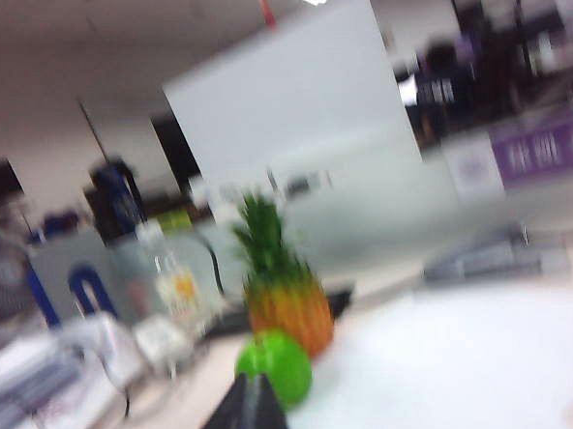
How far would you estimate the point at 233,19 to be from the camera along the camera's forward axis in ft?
15.75

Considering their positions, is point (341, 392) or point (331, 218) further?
point (331, 218)

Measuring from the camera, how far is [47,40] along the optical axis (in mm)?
4250

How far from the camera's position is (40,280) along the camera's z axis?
0.78 metres

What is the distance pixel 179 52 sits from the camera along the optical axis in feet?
16.88

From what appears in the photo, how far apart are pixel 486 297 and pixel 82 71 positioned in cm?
486.3

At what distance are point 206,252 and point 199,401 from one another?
331 millimetres

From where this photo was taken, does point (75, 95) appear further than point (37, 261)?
Yes

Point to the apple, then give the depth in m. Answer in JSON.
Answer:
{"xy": [279, 364], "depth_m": 0.440}

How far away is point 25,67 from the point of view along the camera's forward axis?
164.90 inches

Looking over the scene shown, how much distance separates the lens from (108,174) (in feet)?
3.37

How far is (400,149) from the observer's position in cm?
76.2

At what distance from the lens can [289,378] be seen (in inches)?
17.37

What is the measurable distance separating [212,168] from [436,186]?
559 mm

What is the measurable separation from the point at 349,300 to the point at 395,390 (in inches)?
8.91

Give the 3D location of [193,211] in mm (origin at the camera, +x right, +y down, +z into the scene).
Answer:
(-244, -9, 1153)

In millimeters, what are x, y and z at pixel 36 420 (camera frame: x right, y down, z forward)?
(-329, 272, 589)

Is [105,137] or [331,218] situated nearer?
[331,218]
